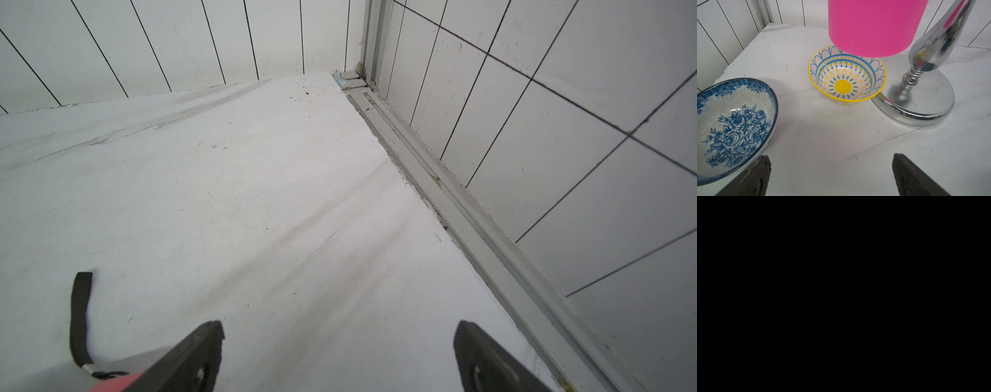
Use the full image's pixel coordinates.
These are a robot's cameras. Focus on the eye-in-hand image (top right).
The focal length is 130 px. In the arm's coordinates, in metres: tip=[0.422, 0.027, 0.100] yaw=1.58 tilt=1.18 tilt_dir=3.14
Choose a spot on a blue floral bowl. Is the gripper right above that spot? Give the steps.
Blue floral bowl: at (719, 130)
Spot straight below the gripper: (822, 178)
Gap right in the image ≈ -0.146 m
Gap up in the image ≈ 0.050 m
Image right, in the arm's axes = (cos(yaw), sin(yaw)) = (cos(1.58), sin(1.58)) = (-0.009, 1.000)
Image up, in the arm's axes = (-sin(yaw), cos(yaw)) = (-1.000, -0.009)
Move = gap right × image right + gap up × image up = -0.146 × (-0.009, 1.000) + 0.050 × (-1.000, -0.009) = (-0.049, -0.146) m
New position = tip + move = (0.422, 0.027) + (-0.049, -0.146) = (0.373, -0.119) m
Distance to move = √((-0.049)² + (-0.146)²) = 0.154 m
Lined up (within 0.02 m)? 0.154 ≥ 0.02, so no
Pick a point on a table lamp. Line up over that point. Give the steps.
Table lamp: at (917, 97)
Spot straight below the gripper: (822, 178)
Gap right in the image ≈ 0.158 m
Gap up in the image ≈ 0.107 m
Image right, in the arm's axes = (cos(yaw), sin(yaw)) = (cos(1.58), sin(1.58)) = (-0.009, 1.000)
Image up, in the arm's axes = (-sin(yaw), cos(yaw)) = (-1.000, -0.009)
Move = gap right × image right + gap up × image up = 0.158 × (-0.009, 1.000) + 0.107 × (-1.000, -0.009) = (-0.108, 0.157) m
New position = tip + move = (0.422, 0.027) + (-0.108, 0.157) = (0.314, 0.184) m
Distance to move = √((-0.108)² + 0.157²) = 0.191 m
Lined up before the move (within 0.02 m)? 0.191 ≥ 0.02, so no
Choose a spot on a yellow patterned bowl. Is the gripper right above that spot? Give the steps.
Yellow patterned bowl: at (846, 77)
Spot straight below the gripper: (822, 178)
Gap right in the image ≈ 0.043 m
Gap up in the image ≈ 0.153 m
Image right, in the arm's axes = (cos(yaw), sin(yaw)) = (cos(1.58), sin(1.58)) = (-0.009, 1.000)
Image up, in the arm's axes = (-sin(yaw), cos(yaw)) = (-1.000, -0.009)
Move = gap right × image right + gap up × image up = 0.043 × (-0.009, 1.000) + 0.153 × (-1.000, -0.009) = (-0.153, 0.042) m
New position = tip + move = (0.422, 0.027) + (-0.153, 0.042) = (0.269, 0.069) m
Distance to move = √((-0.153)² + 0.042²) = 0.159 m
Lined up (within 0.02 m)? 0.159 ≥ 0.02, so no
